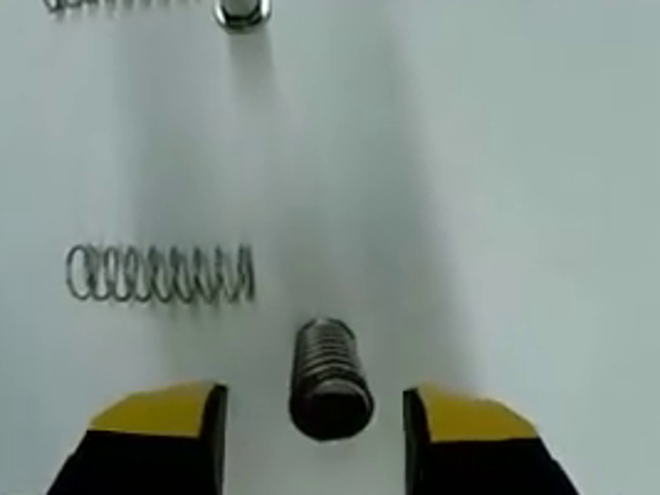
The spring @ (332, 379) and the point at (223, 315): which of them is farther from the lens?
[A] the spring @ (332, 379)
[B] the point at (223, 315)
B
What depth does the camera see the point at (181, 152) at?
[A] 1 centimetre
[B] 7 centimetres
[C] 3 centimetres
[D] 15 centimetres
D
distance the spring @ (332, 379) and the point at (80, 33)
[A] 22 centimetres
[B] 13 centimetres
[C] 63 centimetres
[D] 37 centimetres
B
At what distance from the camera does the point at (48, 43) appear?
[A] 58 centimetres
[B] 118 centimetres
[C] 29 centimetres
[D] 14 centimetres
D
